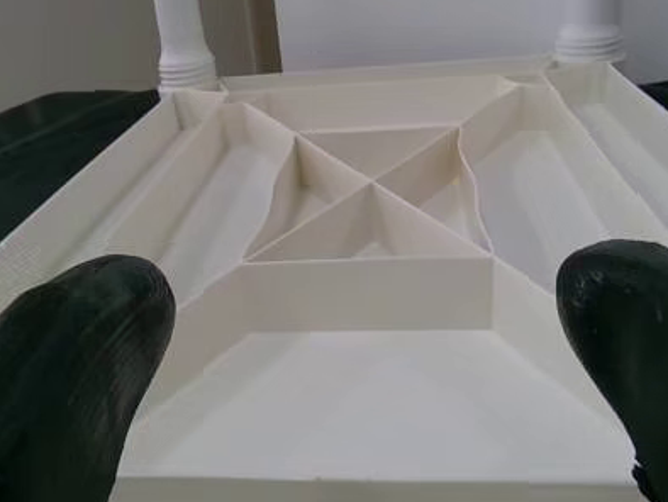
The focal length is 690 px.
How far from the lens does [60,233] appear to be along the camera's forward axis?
1.045 ft

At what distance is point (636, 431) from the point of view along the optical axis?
8.7 centimetres

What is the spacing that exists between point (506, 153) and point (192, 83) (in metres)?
0.239

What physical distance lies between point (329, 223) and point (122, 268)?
0.201 meters

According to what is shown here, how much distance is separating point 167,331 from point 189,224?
0.874 feet

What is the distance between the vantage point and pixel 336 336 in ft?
0.839

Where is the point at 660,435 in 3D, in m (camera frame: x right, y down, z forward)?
(0.037, 0.021, 0.081)

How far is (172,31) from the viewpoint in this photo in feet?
1.609

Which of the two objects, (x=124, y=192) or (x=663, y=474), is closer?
(x=663, y=474)

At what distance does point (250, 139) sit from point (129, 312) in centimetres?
38.2

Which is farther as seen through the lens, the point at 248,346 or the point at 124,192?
the point at 124,192

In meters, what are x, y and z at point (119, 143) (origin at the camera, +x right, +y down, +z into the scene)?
(-0.125, -0.063, 0.390)

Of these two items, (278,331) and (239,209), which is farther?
(239,209)

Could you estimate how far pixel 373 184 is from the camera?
0.302 meters

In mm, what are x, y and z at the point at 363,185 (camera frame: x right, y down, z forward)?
(13, -29, 301)

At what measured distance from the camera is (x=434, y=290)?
249 millimetres

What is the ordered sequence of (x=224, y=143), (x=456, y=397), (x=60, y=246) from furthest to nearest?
(x=224, y=143) > (x=60, y=246) > (x=456, y=397)

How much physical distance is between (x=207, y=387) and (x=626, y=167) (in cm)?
24.0

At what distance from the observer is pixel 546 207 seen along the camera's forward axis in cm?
33.5

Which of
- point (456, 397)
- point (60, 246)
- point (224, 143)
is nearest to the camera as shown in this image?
point (456, 397)

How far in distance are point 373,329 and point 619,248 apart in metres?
0.168

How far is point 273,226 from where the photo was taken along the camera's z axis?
32.0cm

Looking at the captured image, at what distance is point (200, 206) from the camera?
38.1 centimetres
